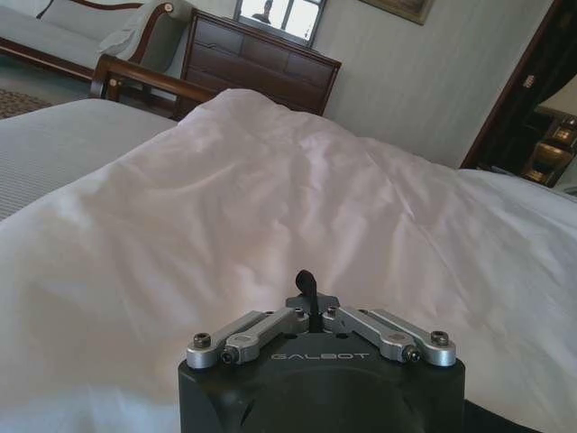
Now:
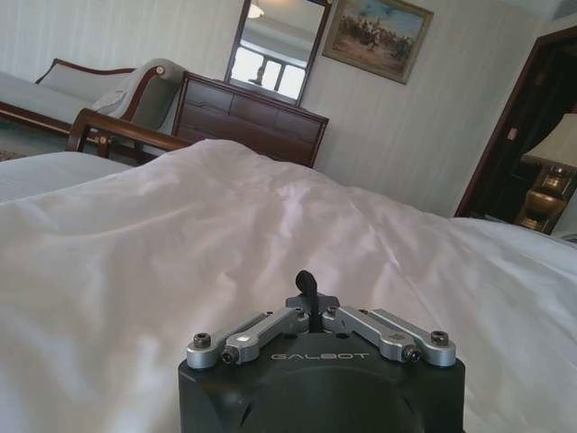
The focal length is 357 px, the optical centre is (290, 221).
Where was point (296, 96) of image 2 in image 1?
[307, 37]
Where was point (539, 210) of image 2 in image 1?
[546, 163]
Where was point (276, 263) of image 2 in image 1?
[314, 212]
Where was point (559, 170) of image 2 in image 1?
[571, 121]
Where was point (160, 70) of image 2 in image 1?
[168, 8]
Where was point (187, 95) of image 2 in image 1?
[196, 35]
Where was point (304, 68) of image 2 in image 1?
[317, 3]
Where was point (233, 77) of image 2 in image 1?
[242, 14]
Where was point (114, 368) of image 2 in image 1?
[227, 285]
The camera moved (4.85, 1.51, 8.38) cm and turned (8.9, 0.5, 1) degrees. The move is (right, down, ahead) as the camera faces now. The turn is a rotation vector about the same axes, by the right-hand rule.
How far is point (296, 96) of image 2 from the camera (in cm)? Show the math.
Same point in image 1: (307, 37)
Lens distortion: small
Without the rotation = (307, 37) rotated by (-8.9, -0.5, -1) degrees = (300, 102)
Disparity in y = 102 − 96 = 6 px, too small to triangulate
Depth ≈ 318.3 cm
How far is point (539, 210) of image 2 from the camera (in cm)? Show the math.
Same point in image 1: (546, 163)
Lens distortion: small
Without the rotation = (546, 163) rotated by (-8.9, -0.5, -1) degrees = (537, 215)
Disparity in y = 215 − 210 = 5 px, too small to triangulate
Depth ≈ 218.2 cm
